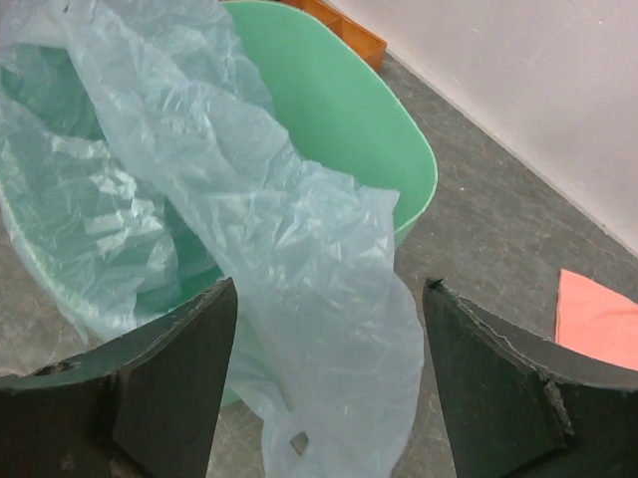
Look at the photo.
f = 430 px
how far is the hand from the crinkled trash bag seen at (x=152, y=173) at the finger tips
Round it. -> 0.09 m.
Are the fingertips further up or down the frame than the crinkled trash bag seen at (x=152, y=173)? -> Down.
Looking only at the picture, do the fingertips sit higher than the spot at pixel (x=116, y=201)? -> No.
